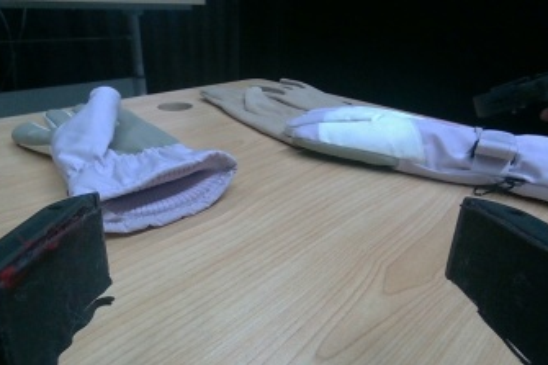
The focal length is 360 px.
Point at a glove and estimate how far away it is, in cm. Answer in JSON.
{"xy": [530, 166], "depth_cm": 27.7}
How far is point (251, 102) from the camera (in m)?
0.478
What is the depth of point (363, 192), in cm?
29.0
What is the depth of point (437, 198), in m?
0.283
